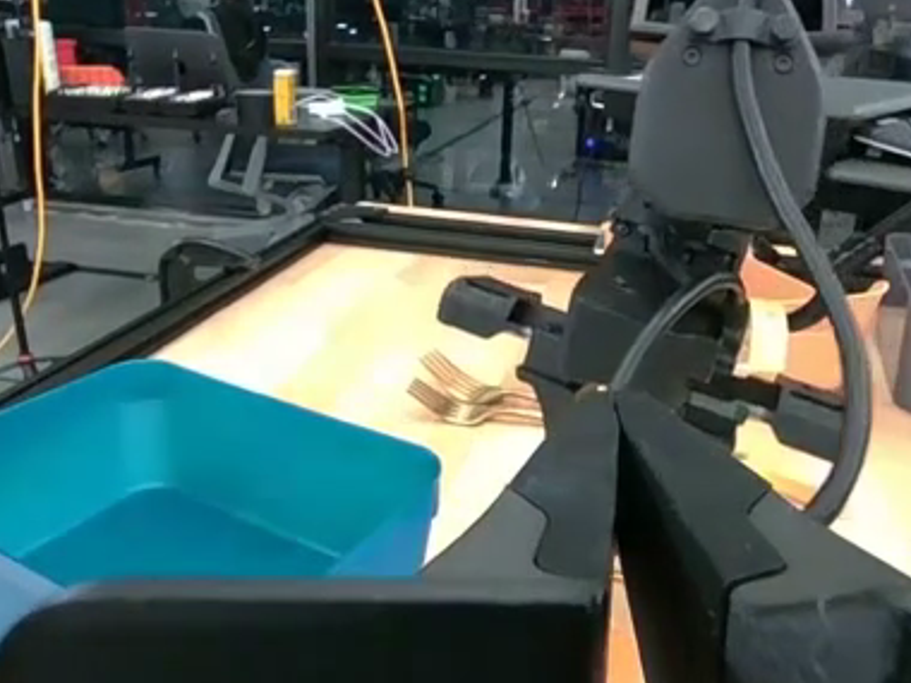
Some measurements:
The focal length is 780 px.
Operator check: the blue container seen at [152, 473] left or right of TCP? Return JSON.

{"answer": "left"}

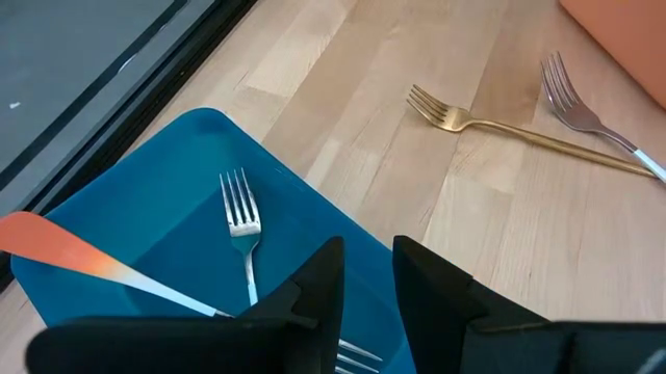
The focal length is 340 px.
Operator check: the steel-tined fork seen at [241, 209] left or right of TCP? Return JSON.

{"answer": "left"}

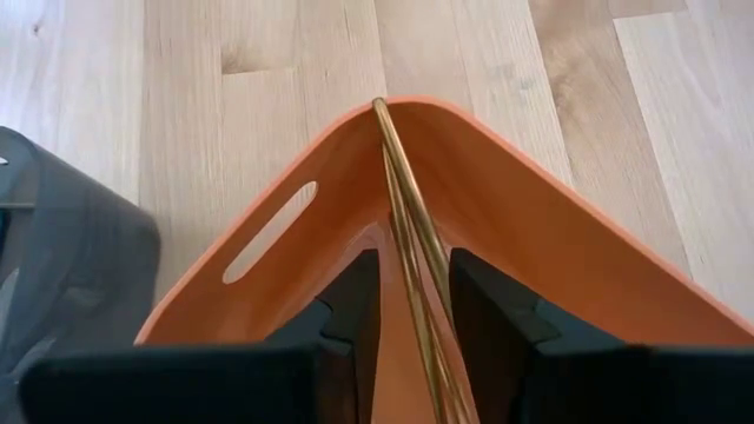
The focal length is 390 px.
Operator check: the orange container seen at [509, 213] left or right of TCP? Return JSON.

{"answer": "right"}

